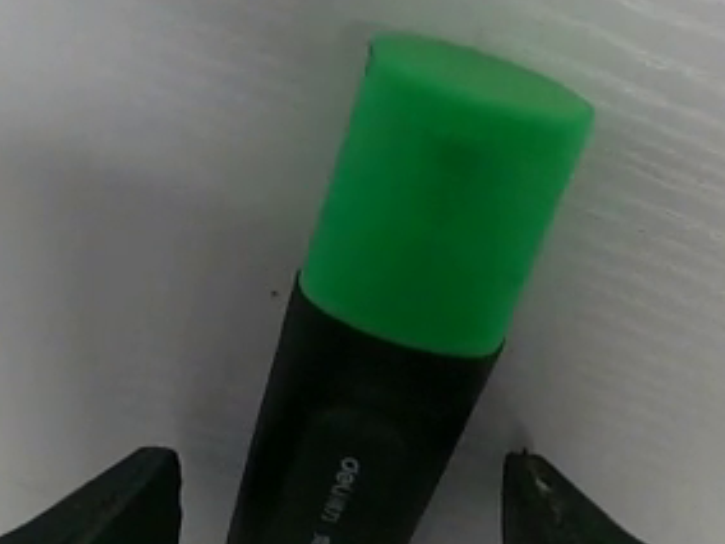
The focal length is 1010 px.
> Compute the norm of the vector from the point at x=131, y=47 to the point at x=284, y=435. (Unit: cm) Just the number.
5.3
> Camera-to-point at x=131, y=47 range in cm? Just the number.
12.7
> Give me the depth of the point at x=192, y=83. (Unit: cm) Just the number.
12.8
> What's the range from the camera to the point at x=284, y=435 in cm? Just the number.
13.4
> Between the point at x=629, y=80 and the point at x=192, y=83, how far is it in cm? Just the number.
5.3
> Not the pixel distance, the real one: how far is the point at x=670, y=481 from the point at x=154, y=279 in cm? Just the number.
8.0
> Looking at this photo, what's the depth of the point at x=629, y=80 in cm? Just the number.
12.1
